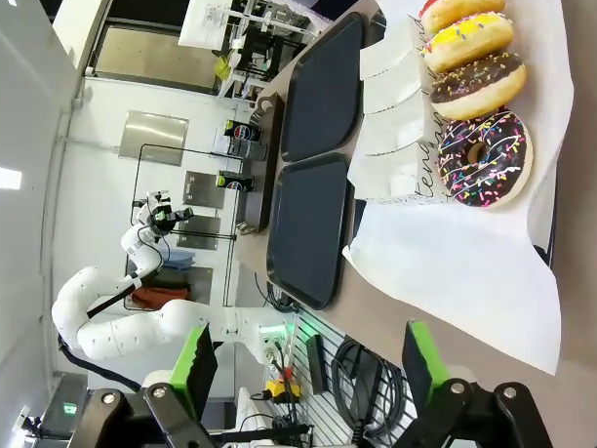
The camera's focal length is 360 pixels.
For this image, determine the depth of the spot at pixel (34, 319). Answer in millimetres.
About 2638 mm.
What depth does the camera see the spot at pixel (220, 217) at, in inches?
About 133.9 in.
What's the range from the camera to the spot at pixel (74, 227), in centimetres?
About 313.5 cm.
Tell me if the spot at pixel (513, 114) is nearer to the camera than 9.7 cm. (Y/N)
N.
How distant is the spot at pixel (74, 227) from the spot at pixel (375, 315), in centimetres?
About 359.5 cm.
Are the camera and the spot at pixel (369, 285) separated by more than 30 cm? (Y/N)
Y.
